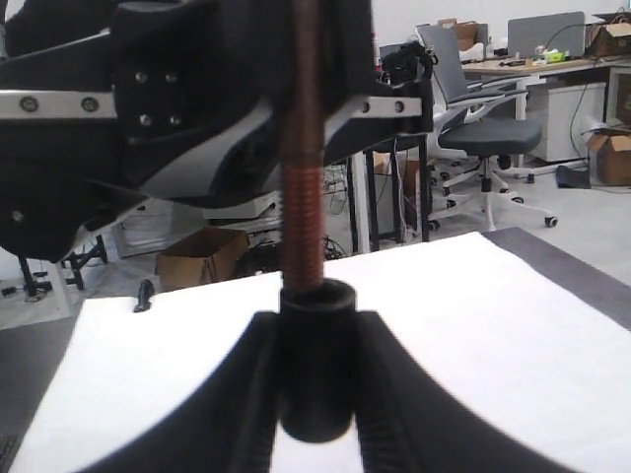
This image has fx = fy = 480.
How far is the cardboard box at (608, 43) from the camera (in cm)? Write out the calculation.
Physical size ≈ 19.9 cm
Edges: (608, 24), (608, 55)
Size in pixels = 55 − 24 = 31 px
Distance = focal length × physical size / size in pixels = 480 × 19.9 / 31 = 308.1 cm
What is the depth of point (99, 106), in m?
0.140
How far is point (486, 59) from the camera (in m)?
4.114
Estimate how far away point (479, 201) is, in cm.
278.8
